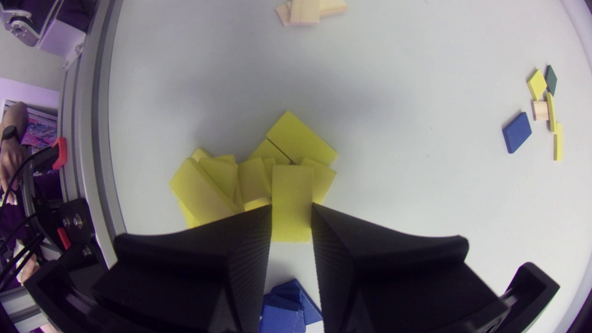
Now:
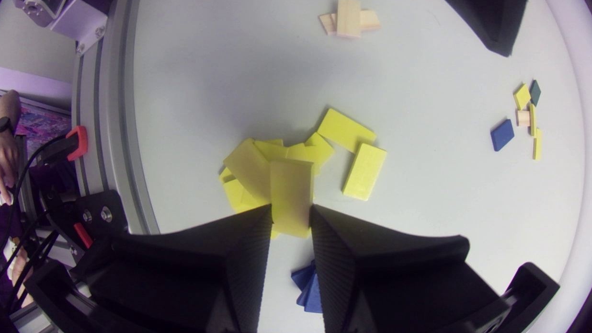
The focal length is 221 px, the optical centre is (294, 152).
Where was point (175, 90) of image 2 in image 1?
[139, 100]
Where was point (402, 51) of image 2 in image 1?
[377, 36]
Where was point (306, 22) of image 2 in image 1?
[261, 16]
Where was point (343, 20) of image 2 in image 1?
[298, 6]
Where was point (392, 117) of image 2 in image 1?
[365, 117]
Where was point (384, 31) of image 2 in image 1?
[354, 15]
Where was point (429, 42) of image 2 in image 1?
[414, 23]
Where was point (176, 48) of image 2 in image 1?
[142, 58]
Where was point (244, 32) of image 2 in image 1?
[199, 36]
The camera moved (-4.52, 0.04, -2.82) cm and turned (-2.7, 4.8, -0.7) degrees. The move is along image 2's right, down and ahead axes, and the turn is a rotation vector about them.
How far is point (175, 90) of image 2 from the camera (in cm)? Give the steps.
Same point in image 1: (139, 100)
Lens distortion: too large to triangulate
Depth by eye ~ 17.1 cm
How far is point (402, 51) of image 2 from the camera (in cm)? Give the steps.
Same point in image 1: (377, 36)
Lens distortion: too large to triangulate
Depth by eye ~ 15.9 cm
